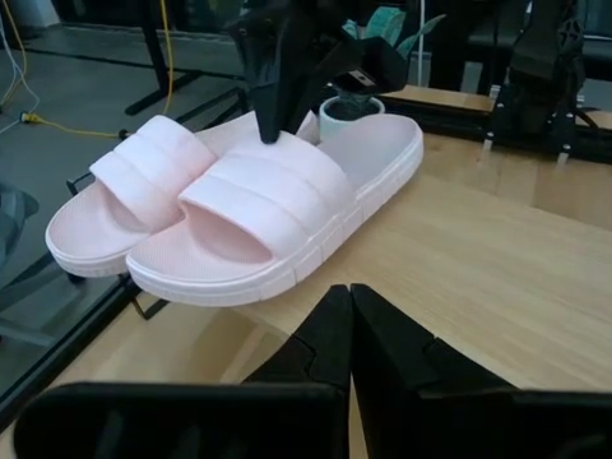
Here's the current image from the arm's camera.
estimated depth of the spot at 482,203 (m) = 0.34
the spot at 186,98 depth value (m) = 3.16
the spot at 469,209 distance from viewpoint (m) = 0.33
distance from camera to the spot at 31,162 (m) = 2.55
